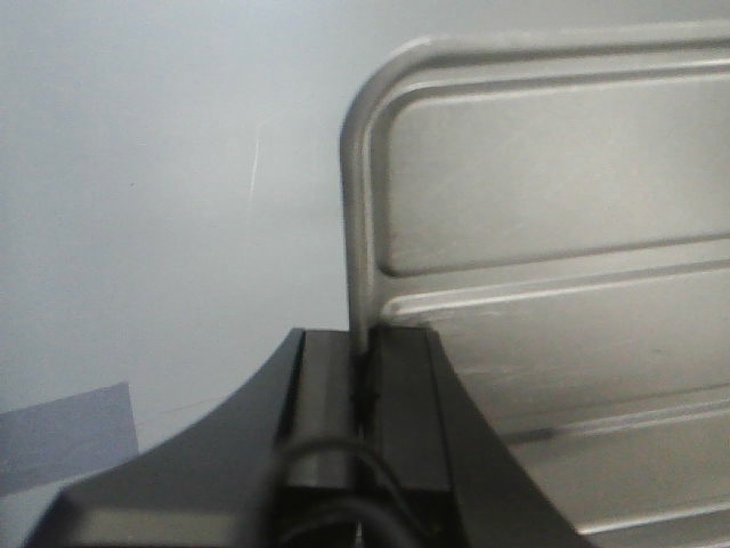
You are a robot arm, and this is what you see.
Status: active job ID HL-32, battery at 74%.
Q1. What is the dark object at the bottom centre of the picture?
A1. The gripper's jaws

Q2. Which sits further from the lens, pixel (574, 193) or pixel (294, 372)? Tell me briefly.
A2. Probably pixel (574, 193).

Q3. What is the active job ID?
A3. The active job ID is HL-32.

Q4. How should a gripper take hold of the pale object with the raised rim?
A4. Close the jaws gently on its raised rim and keep it level while lifting.

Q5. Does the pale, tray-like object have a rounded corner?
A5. Yes, it does

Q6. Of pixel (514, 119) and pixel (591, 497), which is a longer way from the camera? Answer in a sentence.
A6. The more distant is pixel (591, 497).

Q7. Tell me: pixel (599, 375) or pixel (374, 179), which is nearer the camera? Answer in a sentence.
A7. I'd say pixel (374, 179).

